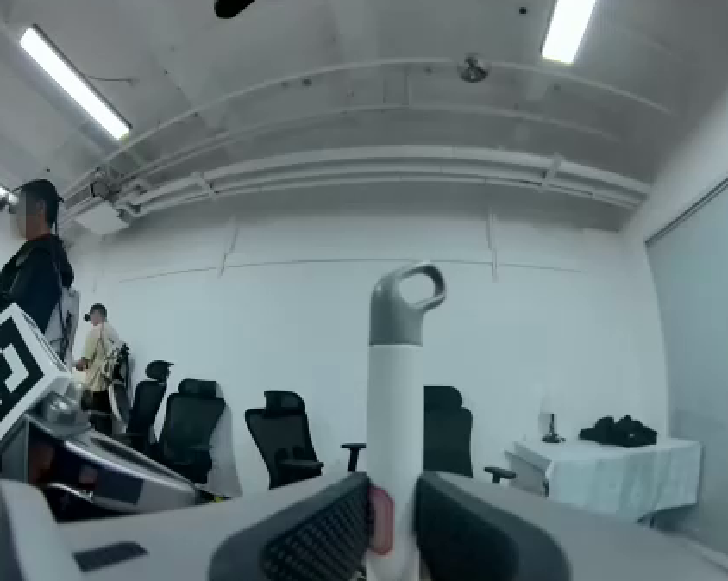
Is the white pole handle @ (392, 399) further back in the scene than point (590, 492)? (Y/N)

N

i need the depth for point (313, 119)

2.0 meters

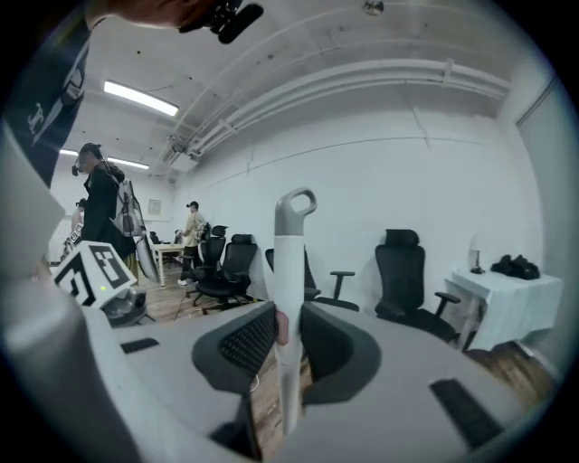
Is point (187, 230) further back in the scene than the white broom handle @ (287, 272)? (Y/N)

Y

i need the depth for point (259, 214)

1.9 meters

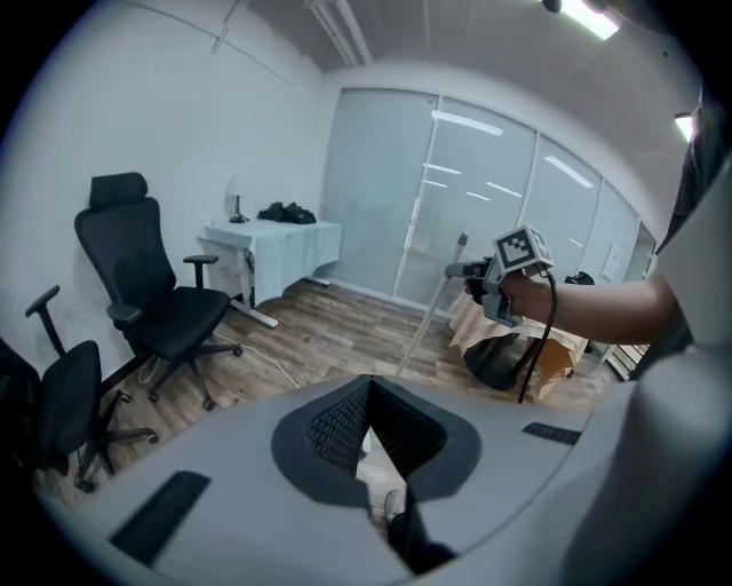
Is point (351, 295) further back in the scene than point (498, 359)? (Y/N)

Y

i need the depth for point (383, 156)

1.5 meters

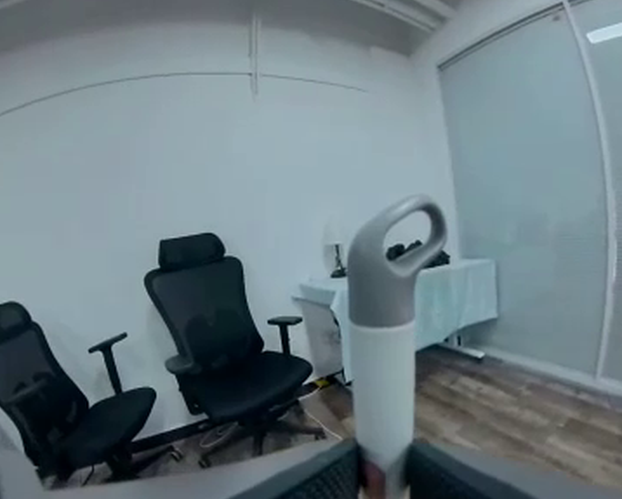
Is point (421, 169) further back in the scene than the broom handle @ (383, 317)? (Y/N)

Y

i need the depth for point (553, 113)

1.1 meters

